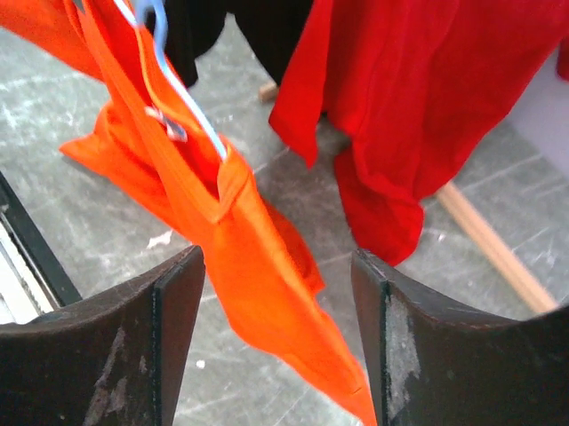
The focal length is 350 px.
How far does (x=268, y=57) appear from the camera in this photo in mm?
420

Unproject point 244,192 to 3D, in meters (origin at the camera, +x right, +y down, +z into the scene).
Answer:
(-0.023, -0.009, 0.175)

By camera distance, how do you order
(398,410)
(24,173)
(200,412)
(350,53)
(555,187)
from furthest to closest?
(555,187) → (24,173) → (200,412) → (350,53) → (398,410)

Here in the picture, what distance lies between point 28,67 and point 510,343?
29.31 inches

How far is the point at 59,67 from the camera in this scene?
0.575 metres

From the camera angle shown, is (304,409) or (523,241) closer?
(304,409)

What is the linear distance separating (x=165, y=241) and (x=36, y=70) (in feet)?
1.227

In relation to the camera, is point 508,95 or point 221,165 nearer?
point 221,165

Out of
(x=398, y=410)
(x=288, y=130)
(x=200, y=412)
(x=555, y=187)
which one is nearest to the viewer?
(x=398, y=410)

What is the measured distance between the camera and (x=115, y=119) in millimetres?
506

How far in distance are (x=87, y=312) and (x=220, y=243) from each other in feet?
0.455

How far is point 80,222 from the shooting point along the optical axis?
1.618 ft

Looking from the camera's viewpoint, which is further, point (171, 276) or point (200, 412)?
point (200, 412)

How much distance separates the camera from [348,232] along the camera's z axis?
0.520 m

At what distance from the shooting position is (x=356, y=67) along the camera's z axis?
27.0 centimetres

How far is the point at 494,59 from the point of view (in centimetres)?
40.4

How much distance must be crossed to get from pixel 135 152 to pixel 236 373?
0.329m

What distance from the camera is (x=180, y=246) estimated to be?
493mm

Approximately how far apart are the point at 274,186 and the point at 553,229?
44.8cm

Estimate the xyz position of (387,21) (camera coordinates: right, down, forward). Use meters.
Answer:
(0.065, -0.128, 0.236)

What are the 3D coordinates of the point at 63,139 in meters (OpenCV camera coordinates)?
(-0.351, -0.109, 0.533)

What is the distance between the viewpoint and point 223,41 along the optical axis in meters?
0.620

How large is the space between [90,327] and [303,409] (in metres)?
0.440
